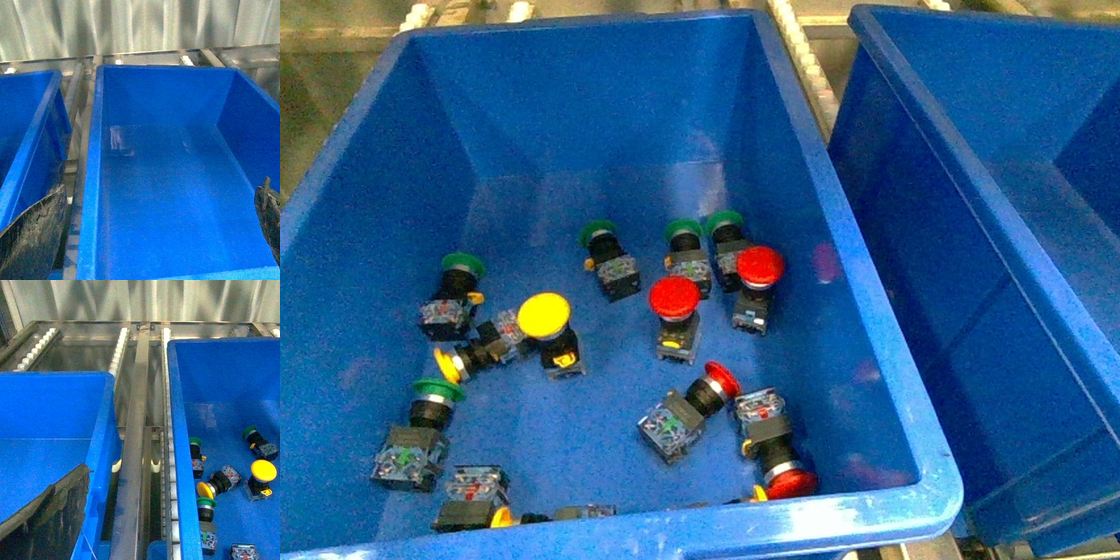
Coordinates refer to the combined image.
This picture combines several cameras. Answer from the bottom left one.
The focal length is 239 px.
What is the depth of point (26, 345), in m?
0.89
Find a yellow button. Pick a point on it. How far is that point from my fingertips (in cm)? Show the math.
Where the fingertips would meet: pixel (183, 470), depth ~ 10.2 cm
Yellow button: pixel (264, 471), depth ~ 38.0 cm
Forward = object depth - fingertip depth = 38.0 - 10.2 = 27.8 cm
Right of the fingertips ~ 15.4 cm
Down from the fingertips ~ 6.1 cm
Distance = sqrt(forward**2 + right**2 + down**2) = sqrt(27.8**2 + 15.4**2 + 6.1**2) = 32.4 cm
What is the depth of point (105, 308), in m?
0.95
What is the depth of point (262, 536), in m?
0.37
